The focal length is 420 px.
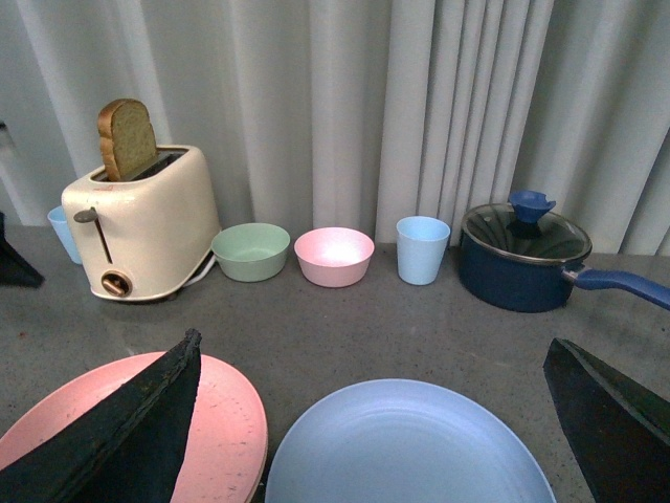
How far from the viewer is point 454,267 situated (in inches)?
26.03

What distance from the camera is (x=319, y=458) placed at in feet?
1.21

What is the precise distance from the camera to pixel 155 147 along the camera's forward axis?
2.089 feet

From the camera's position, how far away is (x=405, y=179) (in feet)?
2.17

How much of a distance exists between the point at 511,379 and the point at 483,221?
0.24 metres

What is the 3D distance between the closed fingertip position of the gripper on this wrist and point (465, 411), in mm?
345

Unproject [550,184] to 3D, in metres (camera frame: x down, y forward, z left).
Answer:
(-0.115, 0.662, -0.343)

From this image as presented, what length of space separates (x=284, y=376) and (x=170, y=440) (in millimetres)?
393

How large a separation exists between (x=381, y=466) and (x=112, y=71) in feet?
2.21

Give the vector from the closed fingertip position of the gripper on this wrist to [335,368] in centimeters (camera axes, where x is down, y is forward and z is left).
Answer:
(10.5, 37.6, 0.8)

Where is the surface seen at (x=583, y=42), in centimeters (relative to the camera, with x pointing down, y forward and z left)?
(-28.8, 55.4, -33.3)

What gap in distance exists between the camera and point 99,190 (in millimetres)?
500

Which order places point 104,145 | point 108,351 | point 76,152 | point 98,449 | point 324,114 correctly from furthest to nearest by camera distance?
point 76,152
point 324,114
point 104,145
point 108,351
point 98,449

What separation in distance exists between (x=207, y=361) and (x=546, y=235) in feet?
1.53

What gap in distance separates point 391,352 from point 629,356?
288mm

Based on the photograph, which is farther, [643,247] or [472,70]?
[643,247]

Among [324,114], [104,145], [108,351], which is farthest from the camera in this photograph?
[324,114]

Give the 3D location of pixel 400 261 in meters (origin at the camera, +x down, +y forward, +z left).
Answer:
(0.007, 0.621, -0.097)

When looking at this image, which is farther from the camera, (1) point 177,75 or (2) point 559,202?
(2) point 559,202

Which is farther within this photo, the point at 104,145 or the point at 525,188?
the point at 525,188

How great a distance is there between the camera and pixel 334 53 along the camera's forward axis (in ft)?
1.86

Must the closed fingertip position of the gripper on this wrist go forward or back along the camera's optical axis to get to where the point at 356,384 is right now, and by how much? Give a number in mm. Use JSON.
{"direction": "forward", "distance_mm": 315}

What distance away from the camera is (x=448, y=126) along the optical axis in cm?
61.0

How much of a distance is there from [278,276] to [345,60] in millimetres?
324

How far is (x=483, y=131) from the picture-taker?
2.025 feet

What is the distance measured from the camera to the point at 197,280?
621 millimetres

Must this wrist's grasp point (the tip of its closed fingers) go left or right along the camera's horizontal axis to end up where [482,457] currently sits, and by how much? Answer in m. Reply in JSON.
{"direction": "right", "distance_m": 0.124}
